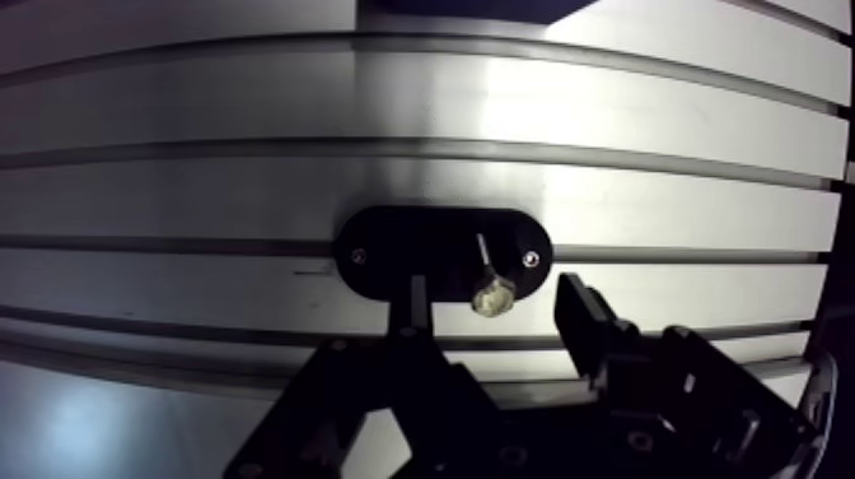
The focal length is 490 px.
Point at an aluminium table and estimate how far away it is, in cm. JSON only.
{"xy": [255, 180], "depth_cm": 22.7}
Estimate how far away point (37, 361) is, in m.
0.244
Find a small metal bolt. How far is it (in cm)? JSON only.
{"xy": [490, 284], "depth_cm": 18.9}
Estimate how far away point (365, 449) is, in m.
0.258
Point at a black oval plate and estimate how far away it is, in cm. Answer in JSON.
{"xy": [439, 254], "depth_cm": 22.7}
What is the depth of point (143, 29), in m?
0.204
